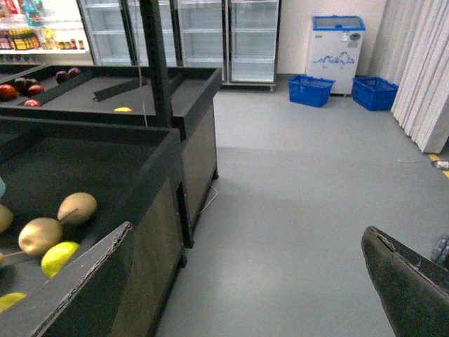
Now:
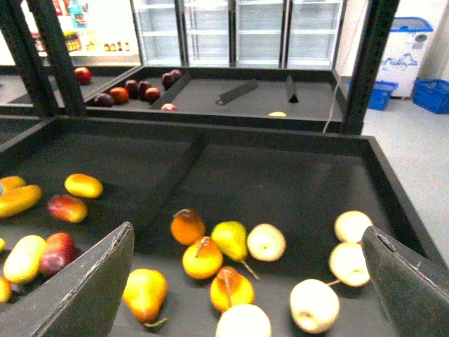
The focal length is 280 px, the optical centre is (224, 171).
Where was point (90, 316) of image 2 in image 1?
on the gripper
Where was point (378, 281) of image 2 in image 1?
on the gripper
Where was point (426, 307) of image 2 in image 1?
on the gripper
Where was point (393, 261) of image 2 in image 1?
on the gripper
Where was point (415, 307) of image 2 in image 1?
on the gripper
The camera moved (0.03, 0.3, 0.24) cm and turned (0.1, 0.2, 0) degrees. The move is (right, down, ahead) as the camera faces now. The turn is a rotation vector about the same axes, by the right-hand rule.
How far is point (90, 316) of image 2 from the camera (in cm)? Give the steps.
In image 1: it moves with the camera, so can't triangulate
Depth by eye ≈ 7.4 cm
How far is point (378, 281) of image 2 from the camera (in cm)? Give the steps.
In image 1: it moves with the camera, so can't triangulate
Depth by eye ≈ 9.2 cm
